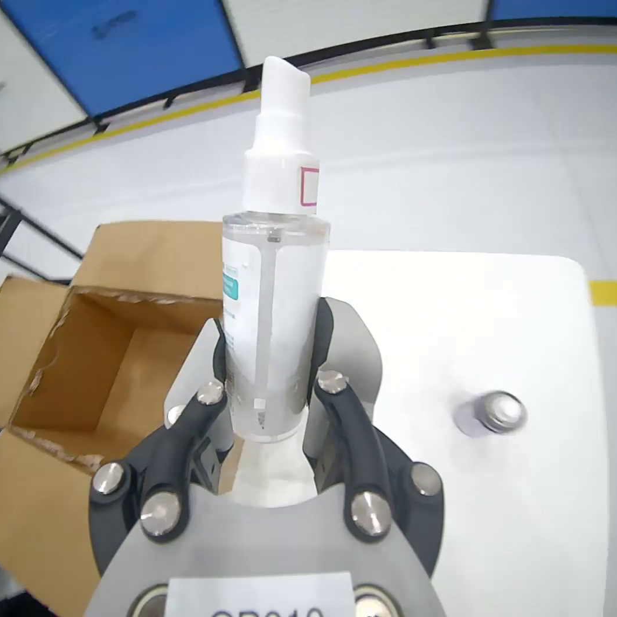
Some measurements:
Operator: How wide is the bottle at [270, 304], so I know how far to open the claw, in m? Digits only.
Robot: 0.036
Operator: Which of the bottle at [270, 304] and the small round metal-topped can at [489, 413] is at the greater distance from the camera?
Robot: small round metal-topped can
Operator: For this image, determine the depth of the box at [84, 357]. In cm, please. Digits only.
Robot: 48.1
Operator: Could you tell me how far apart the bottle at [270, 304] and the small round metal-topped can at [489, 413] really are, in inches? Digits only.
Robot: 12.3
